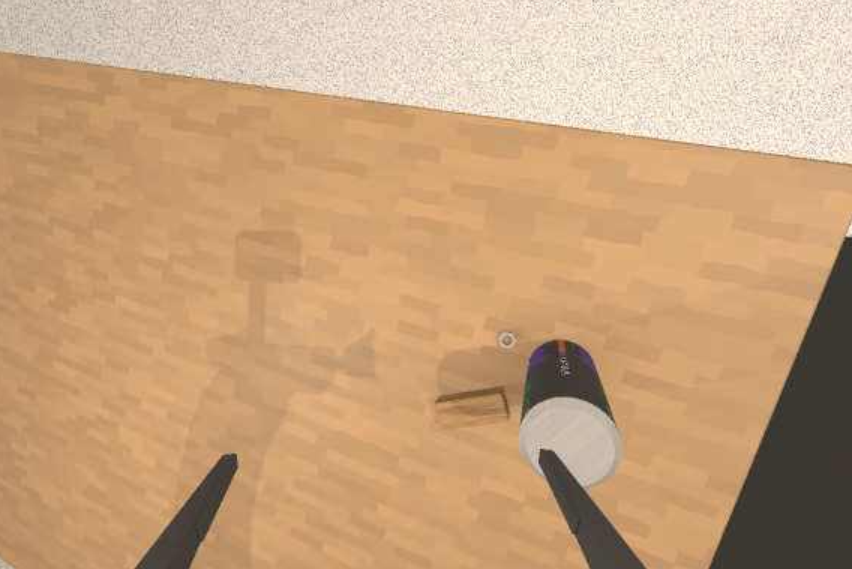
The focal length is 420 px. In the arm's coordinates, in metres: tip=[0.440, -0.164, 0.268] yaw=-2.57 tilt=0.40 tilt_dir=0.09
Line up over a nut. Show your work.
Nut: at (506, 344)
Where the gripper would land: (490, 308)
Gap right in the image ≈ 0.014 m
Gap up in the image ≈ -0.029 m
Image right, in the arm's axes = (cos(yaw), sin(yaw)) = (cos(-2.57), sin(-2.57)) = (-0.841, -0.541)
Image up, in the arm's axes = (-sin(yaw), cos(yaw)) = (0.541, -0.841)
Move = gap right · image right + gap up · image up = 0.014 · (-0.841, -0.541) + (-0.029) · (0.541, -0.841) = (-0.027, 0.017) m
Target = tip + move = (0.440, -0.164) + (-0.027, 0.017) = (0.413, -0.147) m
Distance to move = √((-0.027)² + 0.017²) = 0.032 m
Lined up before the move (within 0.02 m)? 0.032 ≥ 0.02, so no
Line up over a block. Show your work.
Block: at (473, 409)
Where the gripper would land: (490, 308)
Gap right in the image ≈ -0.010 m
Gap up in the image ≈ -0.086 m
Image right, in the arm's axes = (cos(yaw), sin(yaw)) = (cos(-2.57), sin(-2.57)) = (-0.841, -0.541)
Image up, in the arm's axes = (-sin(yaw), cos(yaw)) = (0.541, -0.841)
Move = gap right · image right + gap up · image up = -0.010 · (-0.841, -0.541) + (-0.086) · (0.541, -0.841) = (-0.038, 0.078) m
Target = tip + move = (0.440, -0.164) + (-0.038, 0.078) = (0.402, -0.086) m
Distance to move = √((-0.038)² + 0.078²) = 0.087 m
Lined up before the move (within 0.02 m)? 0.087 ≥ 0.02, so no
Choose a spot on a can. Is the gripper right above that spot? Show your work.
Can: at (569, 413)
Where the gripper would land: (490, 308)
Gap right in the image ≈ 0.059 m
Gap up in the image ≈ -0.028 m
Image right, in the arm's axes = (cos(yaw), sin(yaw)) = (cos(-2.57), sin(-2.57)) = (-0.841, -0.541)
Image up, in the arm's axes = (-sin(yaw), cos(yaw)) = (0.541, -0.841)
Move = gap right · image right + gap up · image up = 0.059 · (-0.841, -0.541) + (-0.028) · (0.541, -0.841) = (-0.065, -0.008) m
Target = tip + move = (0.440, -0.164) + (-0.065, -0.008) = (0.375, -0.172) m
Distance to move = √((-0.065)² + (-0.008)²) = 0.065 m
Lined up (within 0.02 m)? 0.065 ≥ 0.02, so no
